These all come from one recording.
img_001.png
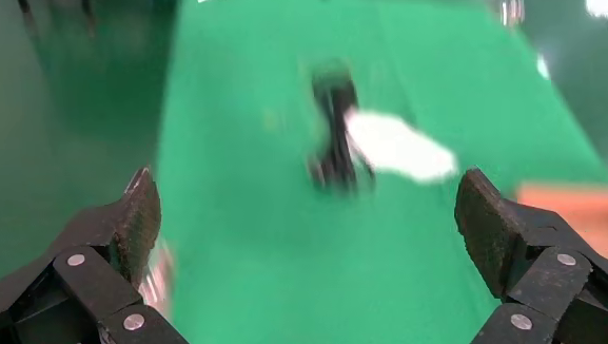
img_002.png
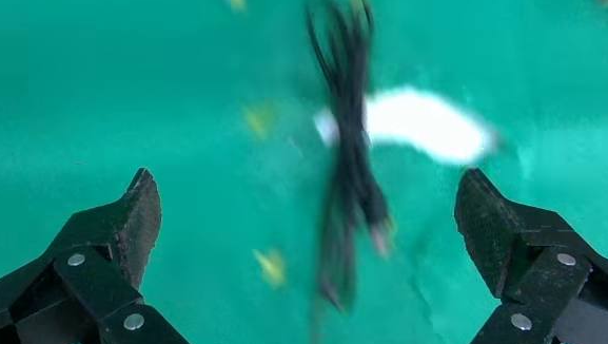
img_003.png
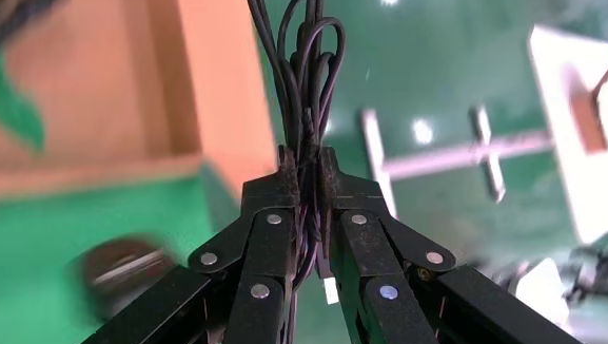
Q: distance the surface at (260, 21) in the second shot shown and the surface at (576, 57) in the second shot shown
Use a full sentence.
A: The surface at (260, 21) in the second shot shown and the surface at (576, 57) in the second shot shown sit about 19.2 centimeters from each other.
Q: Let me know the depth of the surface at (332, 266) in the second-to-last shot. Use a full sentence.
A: By my estimate, the surface at (332, 266) in the second-to-last shot is 24.1 centimeters from the camera.
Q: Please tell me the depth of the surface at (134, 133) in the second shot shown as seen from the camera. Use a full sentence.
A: The surface at (134, 133) in the second shot shown has a depth from the camera of 21.3 centimeters.
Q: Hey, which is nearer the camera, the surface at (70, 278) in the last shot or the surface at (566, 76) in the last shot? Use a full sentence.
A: Between the surface at (70, 278) in the last shot and the surface at (566, 76) in the last shot, the one that comes first in depth is the surface at (70, 278) in the last shot.
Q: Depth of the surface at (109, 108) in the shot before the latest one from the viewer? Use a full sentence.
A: The estimated depth of the surface at (109, 108) in the shot before the latest one from the camera is 21.0 centimeters.
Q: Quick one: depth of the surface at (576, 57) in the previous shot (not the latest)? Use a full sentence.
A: The distance from the camera to the surface at (576, 57) in the previous shot (not the latest) comes out to 28.0 centimeters.
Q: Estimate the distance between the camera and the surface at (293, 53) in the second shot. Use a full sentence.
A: The surface at (293, 53) in the second shot lies at roughly 23.4 centimeters from the camera.
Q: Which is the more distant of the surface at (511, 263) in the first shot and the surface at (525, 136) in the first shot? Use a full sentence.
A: Between the surface at (511, 263) in the first shot and the surface at (525, 136) in the first shot, the object deeper in the scene is the surface at (525, 136) in the first shot.
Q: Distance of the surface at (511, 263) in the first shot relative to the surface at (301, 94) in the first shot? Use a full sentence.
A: From the surface at (301, 94) in the first shot to the surface at (511, 263) in the first shot it is 48.1 centimeters.
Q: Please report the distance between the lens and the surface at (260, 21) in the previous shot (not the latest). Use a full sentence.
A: The range from the camera to the surface at (260, 21) in the previous shot (not the latest) is 22.9 centimeters.
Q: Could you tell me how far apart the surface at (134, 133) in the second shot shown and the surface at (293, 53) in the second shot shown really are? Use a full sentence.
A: Going straight from the surface at (134, 133) in the second shot shown to the surface at (293, 53) in the second shot shown covers 8.9 centimeters.
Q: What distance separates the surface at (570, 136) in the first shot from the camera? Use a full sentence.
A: Measured from the camera, the surface at (570, 136) in the first shot is 62.3 centimeters away.
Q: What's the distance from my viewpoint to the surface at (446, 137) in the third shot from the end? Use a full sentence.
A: The surface at (446, 137) in the third shot from the end sits 58.0 centimeters from the camera.
